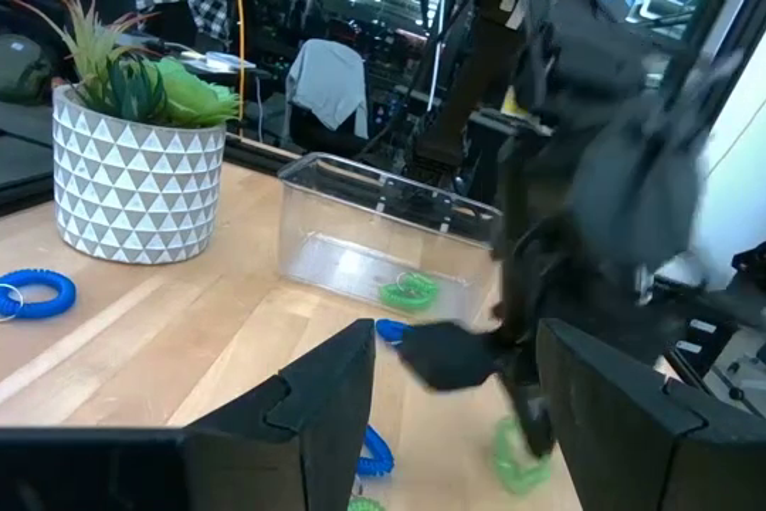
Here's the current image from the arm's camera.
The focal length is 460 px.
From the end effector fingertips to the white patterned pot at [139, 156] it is 35.6 centimetres.
